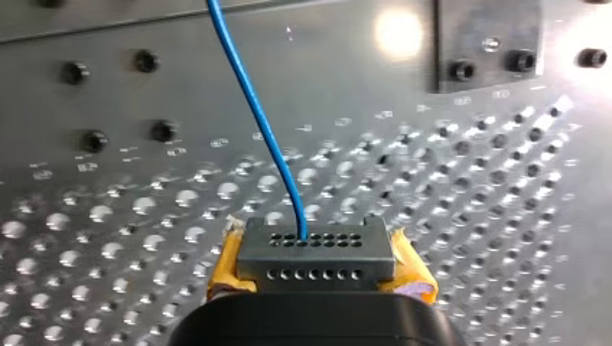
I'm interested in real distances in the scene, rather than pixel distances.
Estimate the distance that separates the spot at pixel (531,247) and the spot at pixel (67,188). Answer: ~24.7 cm
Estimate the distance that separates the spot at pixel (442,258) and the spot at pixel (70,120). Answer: ~20.0 cm
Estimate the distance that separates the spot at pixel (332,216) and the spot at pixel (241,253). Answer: ~11.5 cm
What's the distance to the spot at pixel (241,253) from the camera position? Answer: ~11.5 cm
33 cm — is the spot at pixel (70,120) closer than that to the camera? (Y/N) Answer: Y
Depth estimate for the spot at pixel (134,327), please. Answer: ~23.1 cm
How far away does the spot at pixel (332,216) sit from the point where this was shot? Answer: ~22.6 cm
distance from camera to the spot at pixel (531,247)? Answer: ~25.1 cm
